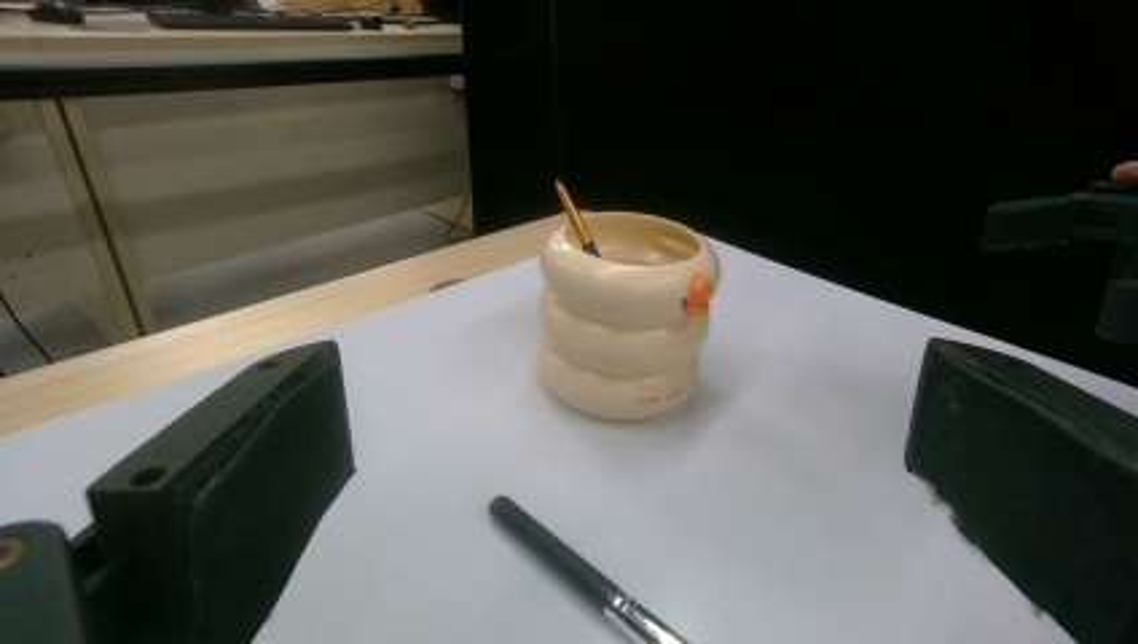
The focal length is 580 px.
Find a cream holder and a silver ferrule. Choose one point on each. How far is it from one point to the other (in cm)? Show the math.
Cream holder: at (626, 299), depth: about 29.4 cm
Silver ferrule: at (626, 613), depth: about 22.8 cm
Offset across the image: about 12.6 cm
Depth offset = 29.4 - 22.8 = 6.6 cm
Total distance = sqrt(offset across the image^2 + depth offset^2) = sqrt(12.6^2 + 6.6^2) = 14.2 cm
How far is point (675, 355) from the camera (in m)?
0.319
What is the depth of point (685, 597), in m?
0.245
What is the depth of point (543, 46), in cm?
135.6
